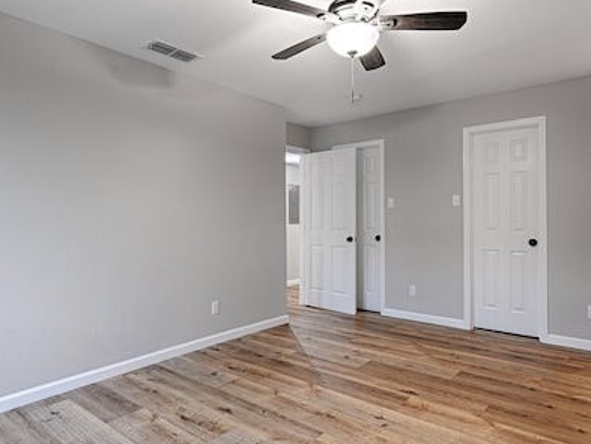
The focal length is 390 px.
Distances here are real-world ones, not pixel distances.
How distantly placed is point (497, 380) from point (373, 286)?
89.1 inches

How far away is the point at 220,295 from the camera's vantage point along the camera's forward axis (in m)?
3.84

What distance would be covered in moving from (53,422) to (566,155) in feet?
15.2

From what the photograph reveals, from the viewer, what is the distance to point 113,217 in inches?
118

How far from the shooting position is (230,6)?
2.41m

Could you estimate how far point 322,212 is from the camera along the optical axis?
5.38 meters

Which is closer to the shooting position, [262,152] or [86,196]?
[86,196]

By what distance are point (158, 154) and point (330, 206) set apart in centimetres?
259

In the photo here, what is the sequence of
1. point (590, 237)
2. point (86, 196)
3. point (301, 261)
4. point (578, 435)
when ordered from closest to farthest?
1. point (578, 435)
2. point (86, 196)
3. point (590, 237)
4. point (301, 261)

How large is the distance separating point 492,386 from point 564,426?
58 cm

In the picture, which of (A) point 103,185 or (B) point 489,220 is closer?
(A) point 103,185

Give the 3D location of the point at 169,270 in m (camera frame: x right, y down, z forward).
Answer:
(-1.10, 0.42, 3.38)

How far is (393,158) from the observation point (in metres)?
4.88

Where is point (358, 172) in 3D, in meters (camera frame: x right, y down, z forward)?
(0.83, -0.66, 5.30)

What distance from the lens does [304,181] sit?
221 inches

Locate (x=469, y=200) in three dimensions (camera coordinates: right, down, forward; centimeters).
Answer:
(189, -23, 438)

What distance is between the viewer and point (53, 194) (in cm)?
266

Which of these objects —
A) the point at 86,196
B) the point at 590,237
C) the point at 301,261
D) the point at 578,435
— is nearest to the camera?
the point at 578,435

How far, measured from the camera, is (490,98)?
4207 millimetres

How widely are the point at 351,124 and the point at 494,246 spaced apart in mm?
2294

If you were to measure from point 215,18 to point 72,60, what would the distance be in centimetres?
111

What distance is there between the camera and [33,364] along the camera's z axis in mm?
2560
